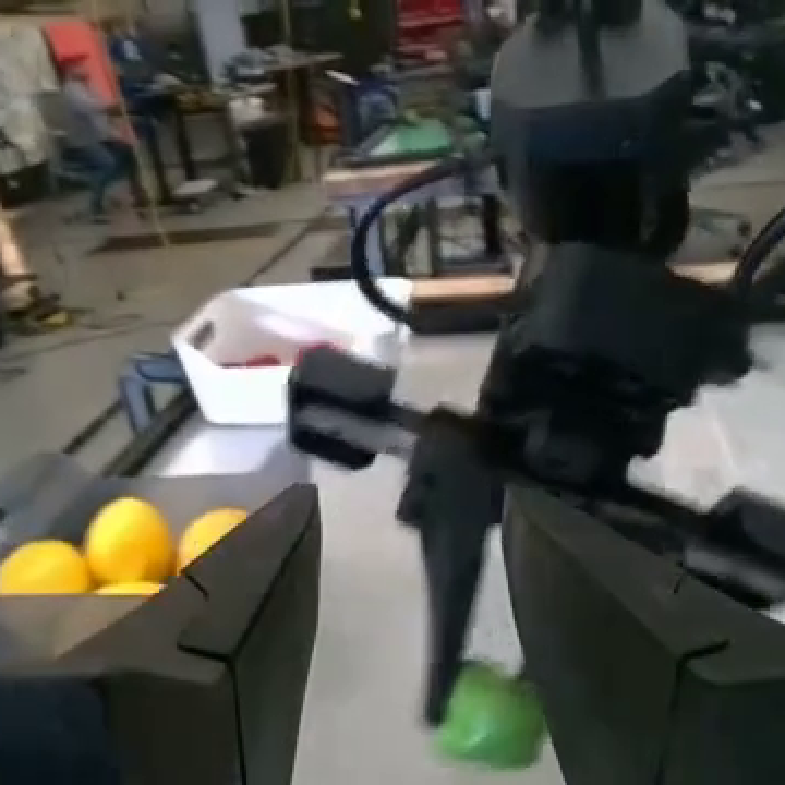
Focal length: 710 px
The up/down move of the end effector in its own frame that lines it up with the lemon located at x=129, y=548 is 0.163 meters down.
The gripper's remaining advance to be level with the lemon located at x=129, y=548 is 0.254 meters.
Relative to the end effector, the lemon located at x=129, y=548 falls on the left.
